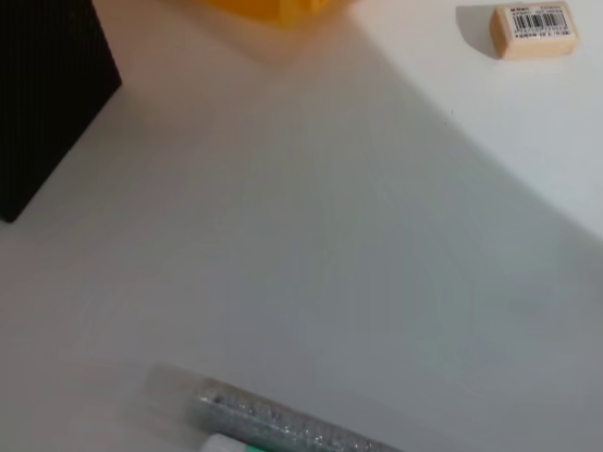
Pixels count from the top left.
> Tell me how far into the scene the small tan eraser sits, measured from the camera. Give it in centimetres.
27.8cm
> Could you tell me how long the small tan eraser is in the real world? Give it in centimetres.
3.4cm
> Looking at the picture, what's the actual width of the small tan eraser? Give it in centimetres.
2.3cm
